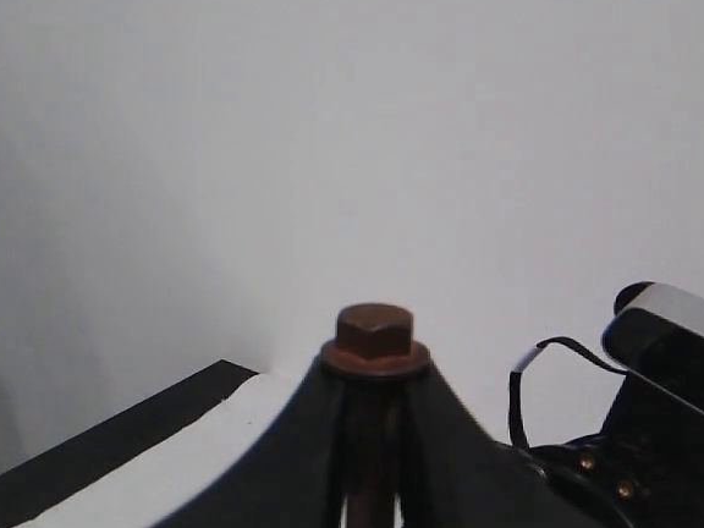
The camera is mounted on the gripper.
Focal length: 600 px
is the spot at (450,164) nearer to camera compared to the spot at (447,399)
No.
is the spot at (133,108) nearer to camera compared to the spot at (372,496)
No.
The spot at (301,32) is how far from the camera?
64.0 centimetres.
